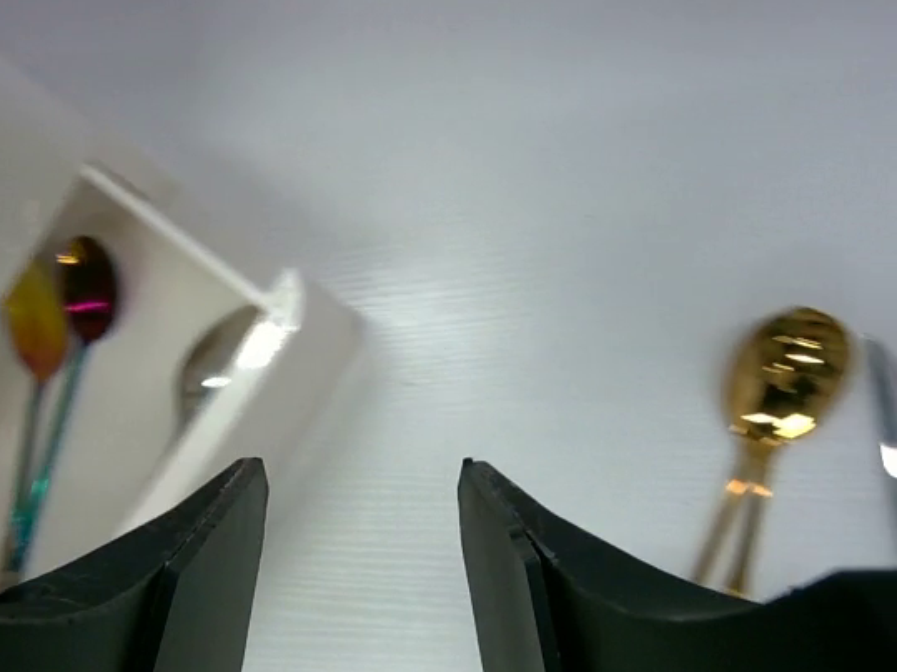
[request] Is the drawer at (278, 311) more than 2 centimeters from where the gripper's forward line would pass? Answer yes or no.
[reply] Yes.
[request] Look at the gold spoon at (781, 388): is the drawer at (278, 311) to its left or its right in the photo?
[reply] Left.
